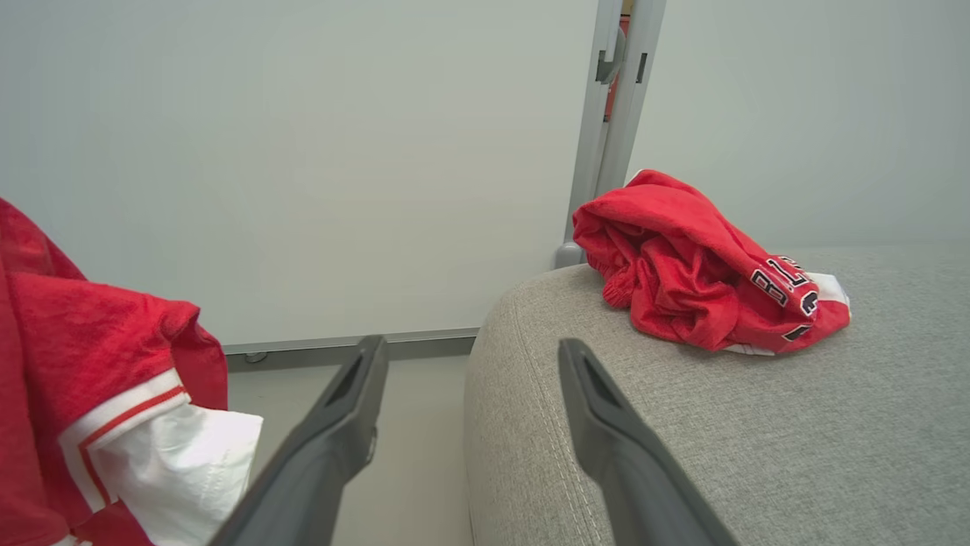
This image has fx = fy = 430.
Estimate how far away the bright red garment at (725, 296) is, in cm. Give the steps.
Actual span ≈ 17.0 cm
Edge pixels: (583, 205), (805, 347)
Span in the image = √((805 − 583)² + (347 − 205)²) = 264 px
Distance from the camera = focal length × actual span ÷ span in the image = 430 × 17.0 ÷ 264 = 27.7 cm
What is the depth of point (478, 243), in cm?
67.0
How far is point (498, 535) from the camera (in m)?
0.288
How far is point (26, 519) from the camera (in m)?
0.165
